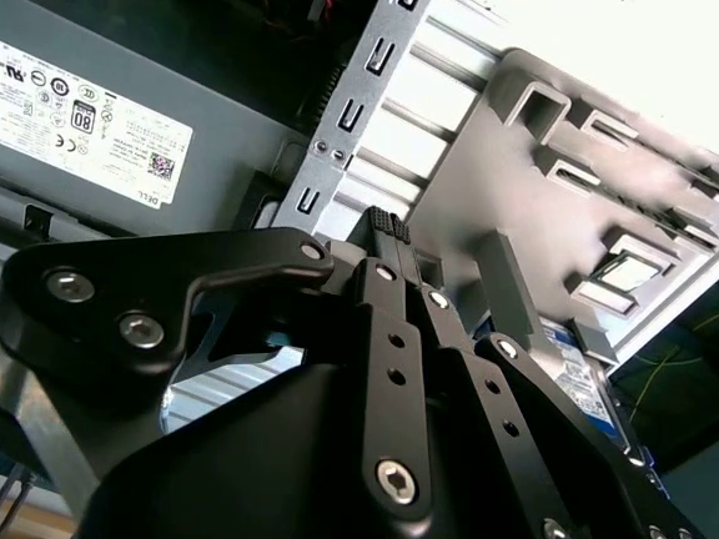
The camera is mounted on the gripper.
From the viewpoint of this photo, point (270, 438) is 7.0 centimetres away.
From the viewpoint of this photo, point (382, 379) is 8.3 centimetres away.
From the viewpoint of this photo, point (259, 100) is 19.9 centimetres away.
From the viewpoint of this photo, point (246, 100) is 19.3 centimetres away.
